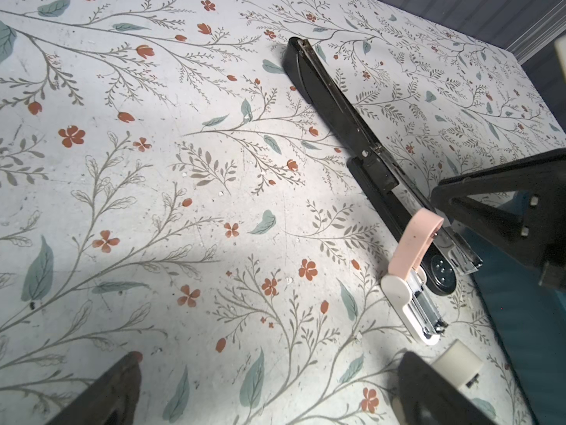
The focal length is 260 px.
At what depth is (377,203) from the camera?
0.882ft

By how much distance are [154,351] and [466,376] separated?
17.7 cm

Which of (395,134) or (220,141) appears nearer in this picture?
(220,141)

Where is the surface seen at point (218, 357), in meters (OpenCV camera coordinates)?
(-0.041, 0.087, 0.163)

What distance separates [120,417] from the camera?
79 millimetres

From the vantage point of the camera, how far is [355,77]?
35.2 cm

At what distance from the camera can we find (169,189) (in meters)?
0.193

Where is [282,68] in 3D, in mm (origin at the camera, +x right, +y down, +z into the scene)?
(-2, -152, 301)

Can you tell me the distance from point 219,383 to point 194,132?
0.586 feet

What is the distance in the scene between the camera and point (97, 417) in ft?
0.221

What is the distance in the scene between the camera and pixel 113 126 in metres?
0.195

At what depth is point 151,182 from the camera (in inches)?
7.47

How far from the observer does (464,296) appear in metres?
0.272

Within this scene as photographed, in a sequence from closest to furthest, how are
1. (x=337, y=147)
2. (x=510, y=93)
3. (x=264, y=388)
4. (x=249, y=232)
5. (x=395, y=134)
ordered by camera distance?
(x=264, y=388), (x=249, y=232), (x=337, y=147), (x=395, y=134), (x=510, y=93)

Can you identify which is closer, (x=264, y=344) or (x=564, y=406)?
(x=264, y=344)

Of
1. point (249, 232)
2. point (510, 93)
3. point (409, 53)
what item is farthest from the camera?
point (510, 93)

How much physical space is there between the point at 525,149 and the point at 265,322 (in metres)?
0.534

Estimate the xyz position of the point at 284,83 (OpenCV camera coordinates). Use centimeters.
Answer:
(0.0, -13.2, 29.2)

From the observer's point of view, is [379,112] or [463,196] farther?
[379,112]

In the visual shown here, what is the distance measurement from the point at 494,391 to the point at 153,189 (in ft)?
1.088

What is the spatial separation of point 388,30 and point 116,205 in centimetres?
48.0

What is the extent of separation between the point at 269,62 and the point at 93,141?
198 mm

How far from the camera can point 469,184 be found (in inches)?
8.22
